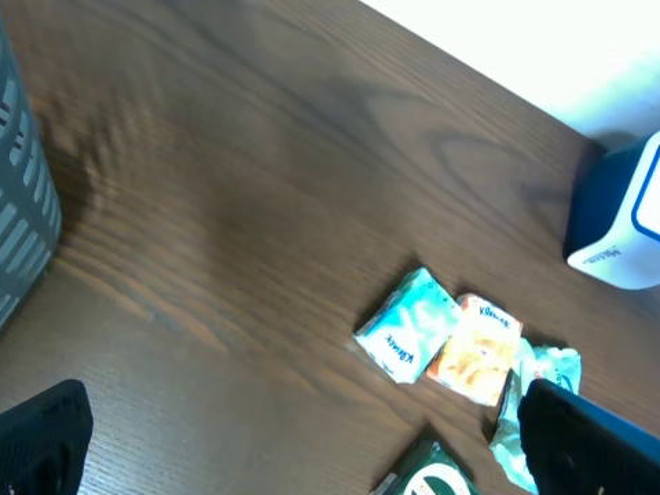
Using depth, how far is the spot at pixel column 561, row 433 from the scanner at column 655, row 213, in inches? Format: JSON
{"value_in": 15.6}
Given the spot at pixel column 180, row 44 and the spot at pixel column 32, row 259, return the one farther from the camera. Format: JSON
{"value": "spot at pixel column 180, row 44"}
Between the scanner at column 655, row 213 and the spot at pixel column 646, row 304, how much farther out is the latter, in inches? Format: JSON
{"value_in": 2.7}
